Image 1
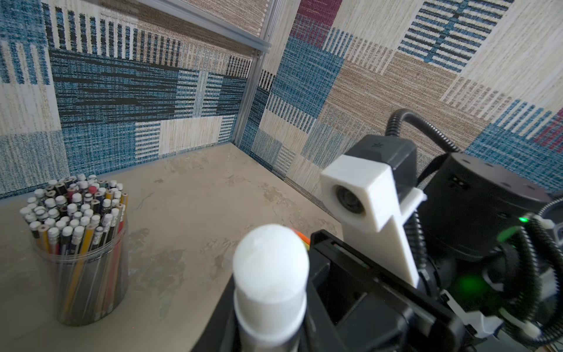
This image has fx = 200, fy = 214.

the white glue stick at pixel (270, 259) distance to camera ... 0.058 m
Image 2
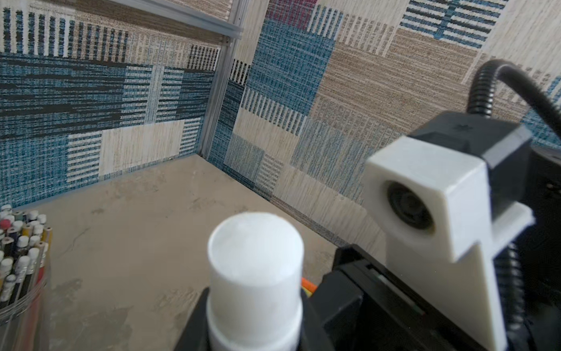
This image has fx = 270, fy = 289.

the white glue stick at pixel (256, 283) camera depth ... 0.060 m
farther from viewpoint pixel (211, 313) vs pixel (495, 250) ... pixel (495, 250)
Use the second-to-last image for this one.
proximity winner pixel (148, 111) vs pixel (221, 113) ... pixel (148, 111)
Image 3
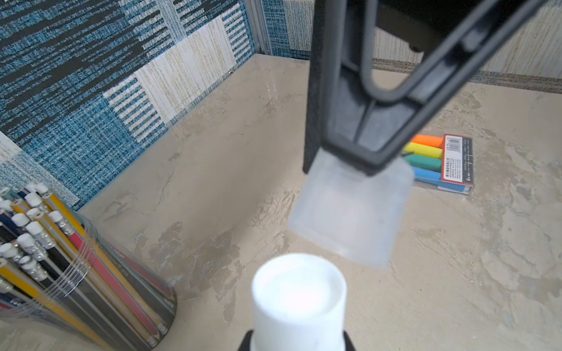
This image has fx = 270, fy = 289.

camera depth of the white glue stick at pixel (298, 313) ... 0.056 m
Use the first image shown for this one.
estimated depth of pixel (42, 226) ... 0.180 m
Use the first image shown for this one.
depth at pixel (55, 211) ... 0.197 m
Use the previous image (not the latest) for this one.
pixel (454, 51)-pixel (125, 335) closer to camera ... pixel (125, 335)
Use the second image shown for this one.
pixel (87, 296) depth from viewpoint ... 0.376 m
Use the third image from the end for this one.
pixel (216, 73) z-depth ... 0.653 m
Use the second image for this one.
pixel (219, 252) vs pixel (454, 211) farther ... pixel (454, 211)
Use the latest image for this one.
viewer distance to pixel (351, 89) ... 0.058 m
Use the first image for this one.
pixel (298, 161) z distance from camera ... 0.793 m
